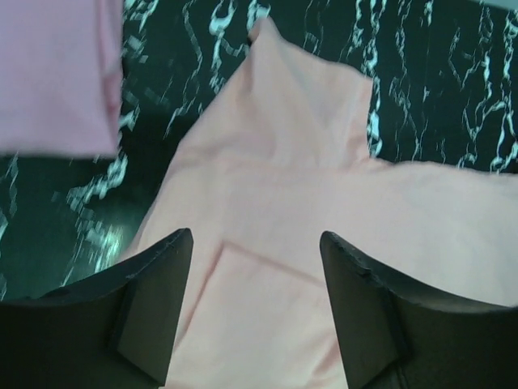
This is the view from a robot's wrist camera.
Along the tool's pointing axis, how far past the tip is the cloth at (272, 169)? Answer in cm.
16.5 cm.
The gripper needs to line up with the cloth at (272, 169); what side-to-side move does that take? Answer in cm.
1.4 cm right.
